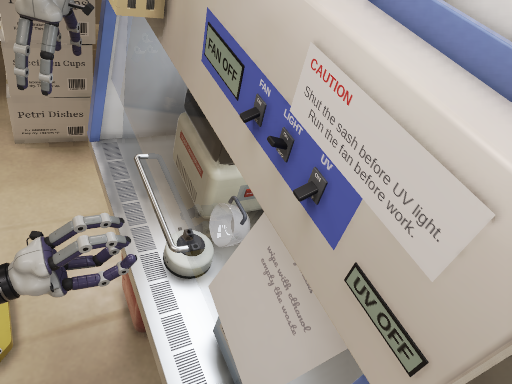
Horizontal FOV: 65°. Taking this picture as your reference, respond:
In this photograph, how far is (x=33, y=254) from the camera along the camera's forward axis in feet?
2.807

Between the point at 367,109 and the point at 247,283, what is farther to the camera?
the point at 247,283

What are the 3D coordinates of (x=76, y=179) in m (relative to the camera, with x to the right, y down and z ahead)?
(-1.029, -0.072, 2.286)

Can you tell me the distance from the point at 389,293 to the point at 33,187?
2.275 meters

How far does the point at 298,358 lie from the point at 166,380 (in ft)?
1.593

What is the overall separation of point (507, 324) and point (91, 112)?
1345 mm

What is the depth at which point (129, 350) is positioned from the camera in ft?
5.540

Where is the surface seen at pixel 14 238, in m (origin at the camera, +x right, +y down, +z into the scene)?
(-1.162, 0.224, 1.920)

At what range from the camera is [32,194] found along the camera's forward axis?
83.89 inches

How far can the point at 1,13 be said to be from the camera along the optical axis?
1.844m

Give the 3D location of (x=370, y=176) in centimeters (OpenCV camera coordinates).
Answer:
(8.7, -1.2, 30.3)

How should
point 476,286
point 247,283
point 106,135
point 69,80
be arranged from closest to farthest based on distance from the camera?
point 476,286 < point 247,283 < point 106,135 < point 69,80

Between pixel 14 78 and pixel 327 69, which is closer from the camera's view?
pixel 327 69

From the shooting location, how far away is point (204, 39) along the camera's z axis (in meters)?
0.534

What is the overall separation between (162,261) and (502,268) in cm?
99.5

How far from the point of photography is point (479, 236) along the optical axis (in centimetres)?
23.3

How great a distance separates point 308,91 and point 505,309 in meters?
0.221

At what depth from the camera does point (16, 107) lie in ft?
7.232

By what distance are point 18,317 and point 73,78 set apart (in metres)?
1.282

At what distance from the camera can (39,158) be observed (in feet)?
7.631

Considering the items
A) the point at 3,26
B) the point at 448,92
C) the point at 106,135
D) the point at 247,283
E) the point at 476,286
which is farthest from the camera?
the point at 3,26

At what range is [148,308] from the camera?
1012 millimetres

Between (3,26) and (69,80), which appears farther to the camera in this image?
(69,80)
